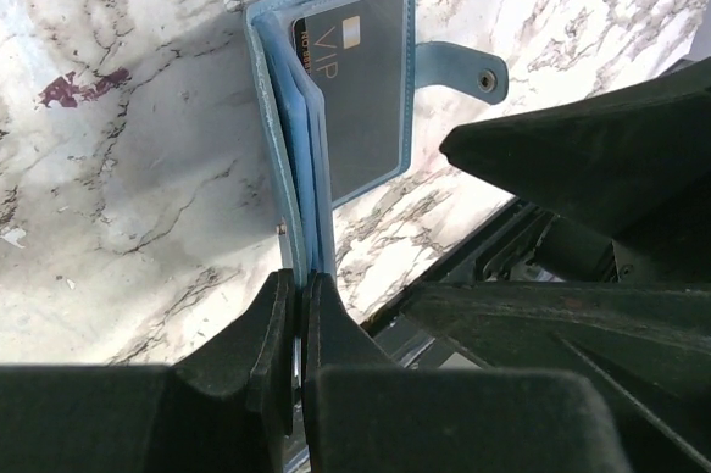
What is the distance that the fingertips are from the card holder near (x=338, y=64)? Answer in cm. 9.0 cm
